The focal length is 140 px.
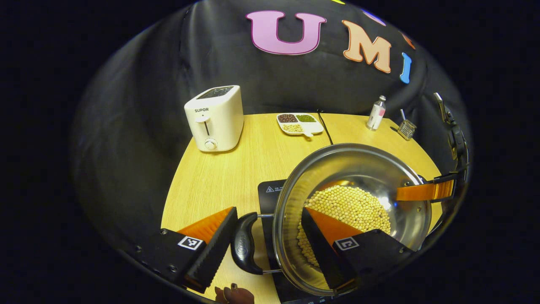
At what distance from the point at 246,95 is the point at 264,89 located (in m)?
0.082

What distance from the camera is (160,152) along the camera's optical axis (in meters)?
0.347

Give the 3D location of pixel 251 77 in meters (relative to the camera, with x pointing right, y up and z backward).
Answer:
(-0.073, 0.355, -0.458)

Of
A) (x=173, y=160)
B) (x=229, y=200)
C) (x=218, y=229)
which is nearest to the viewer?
(x=218, y=229)

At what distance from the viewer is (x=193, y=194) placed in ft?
0.841

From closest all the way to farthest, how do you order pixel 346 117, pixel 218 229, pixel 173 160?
pixel 218 229
pixel 173 160
pixel 346 117

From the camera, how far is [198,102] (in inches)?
10.09

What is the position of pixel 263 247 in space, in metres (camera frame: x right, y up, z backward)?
(-0.011, -0.165, -0.165)

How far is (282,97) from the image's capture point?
1.752 feet

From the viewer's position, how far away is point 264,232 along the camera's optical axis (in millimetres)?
170

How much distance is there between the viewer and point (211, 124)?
0.939ft

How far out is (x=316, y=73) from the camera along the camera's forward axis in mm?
447

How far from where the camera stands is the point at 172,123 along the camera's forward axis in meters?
0.404

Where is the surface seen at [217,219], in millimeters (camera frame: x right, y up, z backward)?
(-50, -70, -109)

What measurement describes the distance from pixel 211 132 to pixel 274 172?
18.7 centimetres

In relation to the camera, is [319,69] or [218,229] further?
[319,69]

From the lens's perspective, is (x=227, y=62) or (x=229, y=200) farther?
(x=227, y=62)

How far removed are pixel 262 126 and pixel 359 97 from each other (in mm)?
527

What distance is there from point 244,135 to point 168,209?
0.331 m

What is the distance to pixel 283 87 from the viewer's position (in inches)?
19.70

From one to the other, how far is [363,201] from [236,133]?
0.345m

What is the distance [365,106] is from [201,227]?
0.821 m
